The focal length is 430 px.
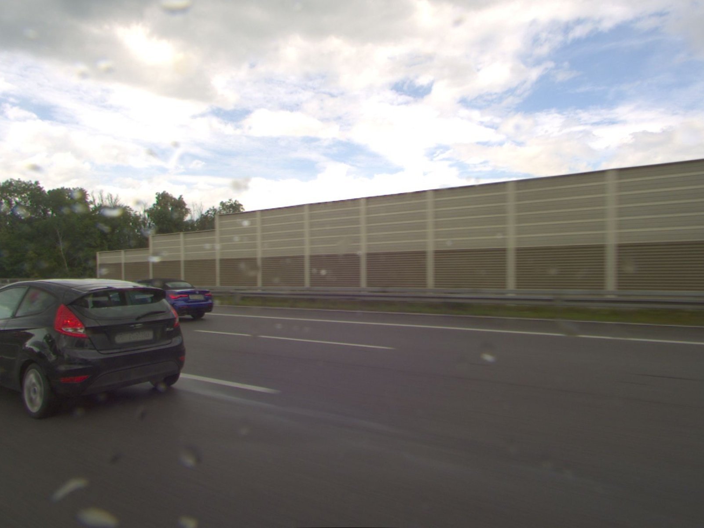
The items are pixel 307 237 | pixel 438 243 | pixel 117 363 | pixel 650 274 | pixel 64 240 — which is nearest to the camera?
pixel 117 363

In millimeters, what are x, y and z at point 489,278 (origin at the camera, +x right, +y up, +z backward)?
(6623, -664, -20825)

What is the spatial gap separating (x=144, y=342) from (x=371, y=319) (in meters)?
11.1

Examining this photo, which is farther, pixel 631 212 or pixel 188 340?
pixel 631 212

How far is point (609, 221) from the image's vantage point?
18.4 metres

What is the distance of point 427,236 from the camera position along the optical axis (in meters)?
22.7

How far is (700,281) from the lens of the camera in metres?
16.7

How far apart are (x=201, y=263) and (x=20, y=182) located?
222 ft

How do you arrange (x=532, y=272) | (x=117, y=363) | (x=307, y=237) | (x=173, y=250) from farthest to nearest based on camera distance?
(x=173, y=250)
(x=307, y=237)
(x=532, y=272)
(x=117, y=363)

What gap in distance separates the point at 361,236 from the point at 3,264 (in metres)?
60.8

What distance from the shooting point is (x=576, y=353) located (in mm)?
8228

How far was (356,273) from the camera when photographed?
24711 millimetres

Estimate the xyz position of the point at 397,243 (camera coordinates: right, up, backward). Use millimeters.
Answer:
(2445, 1093, -23595)

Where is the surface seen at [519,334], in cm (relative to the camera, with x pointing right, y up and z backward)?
(415, -168, -1076)

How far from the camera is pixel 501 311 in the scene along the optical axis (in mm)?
17202

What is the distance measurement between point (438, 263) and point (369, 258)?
13.2 feet

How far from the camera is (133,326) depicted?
12.7ft

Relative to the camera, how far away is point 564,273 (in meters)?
19.2

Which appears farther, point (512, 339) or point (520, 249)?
point (520, 249)

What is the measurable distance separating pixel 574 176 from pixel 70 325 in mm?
19906

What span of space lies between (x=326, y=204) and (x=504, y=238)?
10.5m

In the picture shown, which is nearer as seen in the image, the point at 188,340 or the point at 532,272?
the point at 188,340

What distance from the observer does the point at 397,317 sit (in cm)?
1521
